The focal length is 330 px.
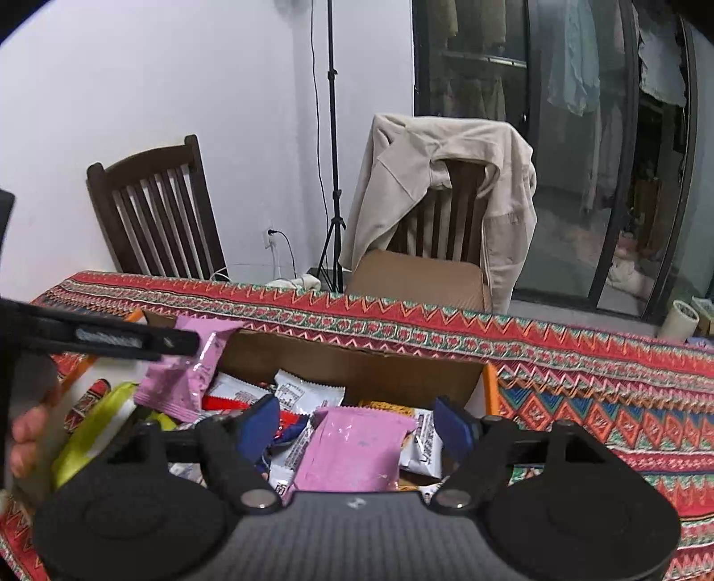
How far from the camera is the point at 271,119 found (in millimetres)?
1201

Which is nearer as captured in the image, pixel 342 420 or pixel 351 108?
pixel 342 420

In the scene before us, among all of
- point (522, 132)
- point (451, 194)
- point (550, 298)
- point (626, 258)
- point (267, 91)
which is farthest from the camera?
point (626, 258)

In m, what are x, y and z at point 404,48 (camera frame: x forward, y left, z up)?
(1.113, -0.210, 1.245)

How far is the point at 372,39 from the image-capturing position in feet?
3.565

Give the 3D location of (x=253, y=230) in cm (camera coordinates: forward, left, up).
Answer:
(127.2, 42.9, 37.7)

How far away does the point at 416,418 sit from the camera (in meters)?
0.225

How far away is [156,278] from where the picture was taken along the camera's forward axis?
0.477 metres

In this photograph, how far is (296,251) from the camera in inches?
65.47

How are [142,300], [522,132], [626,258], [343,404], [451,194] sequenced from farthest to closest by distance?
[626,258] > [522,132] > [451,194] > [142,300] > [343,404]

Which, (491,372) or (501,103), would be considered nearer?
(491,372)

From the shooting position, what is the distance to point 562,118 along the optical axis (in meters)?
1.276

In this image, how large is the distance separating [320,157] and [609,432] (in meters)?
1.616

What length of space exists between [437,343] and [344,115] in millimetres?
1395

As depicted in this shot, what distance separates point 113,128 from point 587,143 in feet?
6.864

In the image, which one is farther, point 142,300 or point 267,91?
point 267,91

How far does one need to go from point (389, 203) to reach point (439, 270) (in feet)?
0.793

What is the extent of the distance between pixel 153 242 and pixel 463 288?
0.840 metres

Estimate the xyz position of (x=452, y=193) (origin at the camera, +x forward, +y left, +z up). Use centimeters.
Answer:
(87.9, -27.1, 37.3)

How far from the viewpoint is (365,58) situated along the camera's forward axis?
3.757 ft

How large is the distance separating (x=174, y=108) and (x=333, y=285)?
1084mm

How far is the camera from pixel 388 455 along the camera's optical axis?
7.84 inches

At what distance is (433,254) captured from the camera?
1.002 metres
